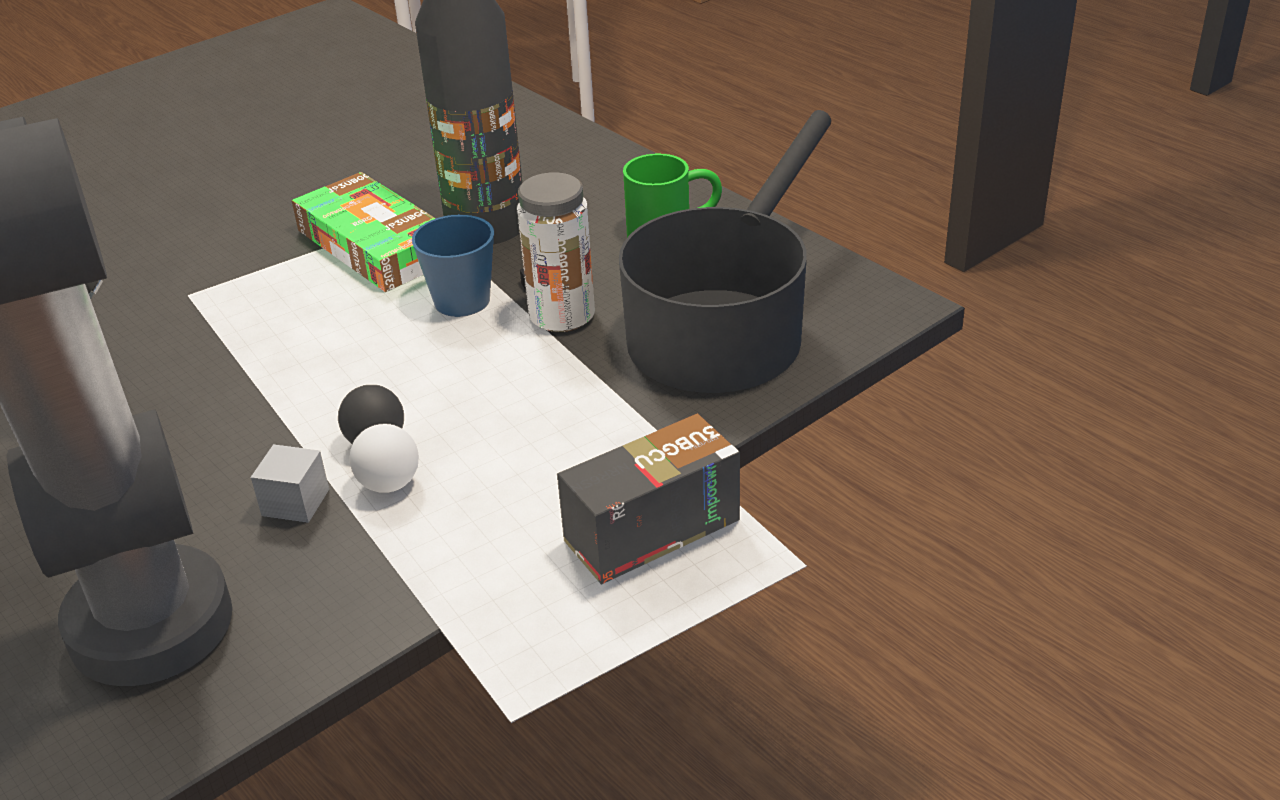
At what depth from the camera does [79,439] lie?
2.903ft

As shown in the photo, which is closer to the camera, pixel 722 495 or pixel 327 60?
pixel 722 495

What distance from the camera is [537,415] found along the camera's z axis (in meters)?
1.255

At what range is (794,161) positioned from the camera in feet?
4.532

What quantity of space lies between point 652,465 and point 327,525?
27.9 cm

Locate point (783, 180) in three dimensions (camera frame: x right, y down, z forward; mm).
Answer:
(139, -212, 1366)

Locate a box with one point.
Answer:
(364,228)

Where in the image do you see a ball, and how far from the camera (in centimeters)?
(368, 410), 118.9 centimeters

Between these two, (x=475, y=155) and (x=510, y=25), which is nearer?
(x=475, y=155)

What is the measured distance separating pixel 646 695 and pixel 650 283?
80.7 centimetres

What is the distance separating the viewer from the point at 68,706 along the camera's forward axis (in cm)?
101.3

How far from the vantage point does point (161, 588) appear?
3.329 ft

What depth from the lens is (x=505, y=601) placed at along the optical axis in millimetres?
1075

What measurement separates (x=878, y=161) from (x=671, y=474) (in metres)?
2.232

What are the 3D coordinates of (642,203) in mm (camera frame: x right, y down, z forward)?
(3, -200, 1435)

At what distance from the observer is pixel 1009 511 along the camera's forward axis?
2239 millimetres

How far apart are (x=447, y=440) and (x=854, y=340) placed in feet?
1.286

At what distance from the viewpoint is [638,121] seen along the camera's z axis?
11.057 feet

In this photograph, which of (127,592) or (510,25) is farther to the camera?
(510,25)
